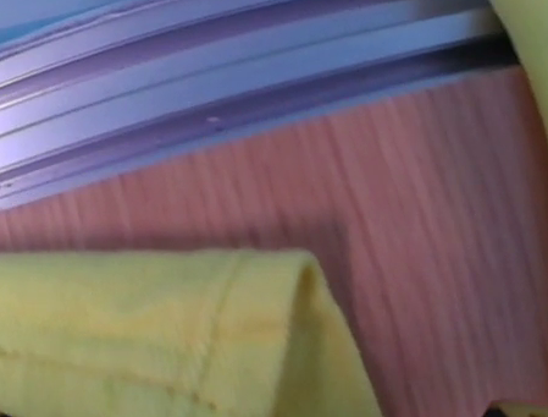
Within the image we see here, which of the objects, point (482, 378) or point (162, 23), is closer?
point (482, 378)

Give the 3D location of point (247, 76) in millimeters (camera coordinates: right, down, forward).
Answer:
(-7, -34, 132)

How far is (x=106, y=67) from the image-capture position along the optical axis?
0.160 meters

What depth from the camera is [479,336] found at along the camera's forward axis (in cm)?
11.5

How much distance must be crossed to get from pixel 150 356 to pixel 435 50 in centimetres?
11.3

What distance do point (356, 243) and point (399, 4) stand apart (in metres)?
0.100

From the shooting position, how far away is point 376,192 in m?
0.116

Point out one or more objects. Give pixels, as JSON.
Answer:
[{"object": "metal rail", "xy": [170, 81]}]

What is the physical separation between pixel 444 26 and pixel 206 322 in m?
0.107

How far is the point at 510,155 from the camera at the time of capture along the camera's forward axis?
11.9cm

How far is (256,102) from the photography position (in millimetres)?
135

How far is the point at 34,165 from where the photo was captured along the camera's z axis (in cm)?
12.9

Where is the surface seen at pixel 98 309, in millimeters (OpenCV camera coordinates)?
(-34, 20, 95)

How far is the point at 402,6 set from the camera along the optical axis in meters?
0.169

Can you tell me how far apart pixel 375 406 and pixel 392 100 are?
0.071 metres

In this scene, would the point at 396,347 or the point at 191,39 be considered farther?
the point at 191,39

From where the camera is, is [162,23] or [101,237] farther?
[162,23]

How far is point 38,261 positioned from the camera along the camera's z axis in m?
0.100
